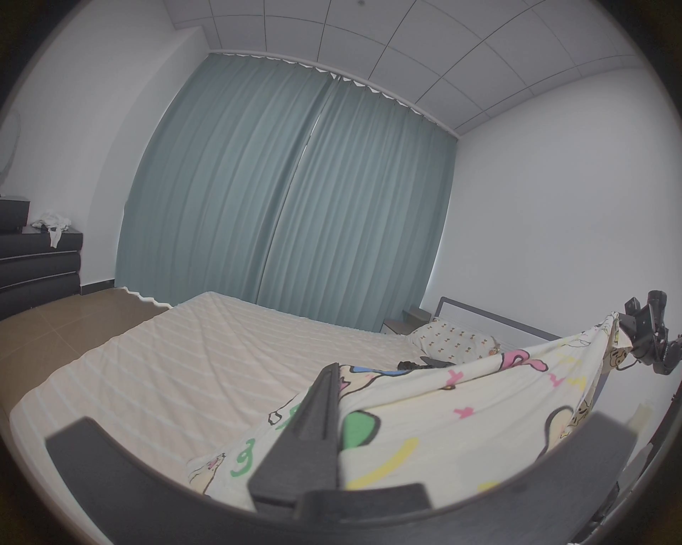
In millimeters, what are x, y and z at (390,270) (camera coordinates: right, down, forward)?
(504, -16, 1797)

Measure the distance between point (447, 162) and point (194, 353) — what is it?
277.0 centimetres

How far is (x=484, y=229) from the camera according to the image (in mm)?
1355

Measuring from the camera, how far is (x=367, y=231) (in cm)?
168.9

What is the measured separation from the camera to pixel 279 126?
1377 mm

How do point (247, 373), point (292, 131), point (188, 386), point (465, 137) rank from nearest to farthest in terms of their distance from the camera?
point (188, 386), point (247, 373), point (292, 131), point (465, 137)

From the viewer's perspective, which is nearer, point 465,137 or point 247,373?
point 247,373

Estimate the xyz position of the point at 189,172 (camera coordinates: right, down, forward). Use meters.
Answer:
(-1.373, -0.905, 1.246)

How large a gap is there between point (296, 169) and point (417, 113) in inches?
65.18

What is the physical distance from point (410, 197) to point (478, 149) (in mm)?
1028

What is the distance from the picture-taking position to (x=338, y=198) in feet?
5.224

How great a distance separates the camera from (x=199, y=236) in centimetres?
134.9

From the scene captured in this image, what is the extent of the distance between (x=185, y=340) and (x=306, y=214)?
128.4 centimetres

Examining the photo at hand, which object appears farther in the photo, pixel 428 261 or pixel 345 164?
pixel 428 261

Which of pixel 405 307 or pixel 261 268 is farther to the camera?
pixel 405 307

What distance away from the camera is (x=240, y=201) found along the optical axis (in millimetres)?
1396

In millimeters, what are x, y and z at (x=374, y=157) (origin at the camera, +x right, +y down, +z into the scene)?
(338, -1134, 1621)

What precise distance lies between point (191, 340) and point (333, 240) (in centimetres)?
129.2

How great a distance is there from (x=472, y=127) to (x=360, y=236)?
202.0 cm

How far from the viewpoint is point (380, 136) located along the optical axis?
161.0 centimetres

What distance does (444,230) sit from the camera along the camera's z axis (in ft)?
6.116

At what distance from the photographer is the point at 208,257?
54.75 inches

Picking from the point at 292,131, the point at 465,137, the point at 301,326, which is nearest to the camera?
the point at 301,326
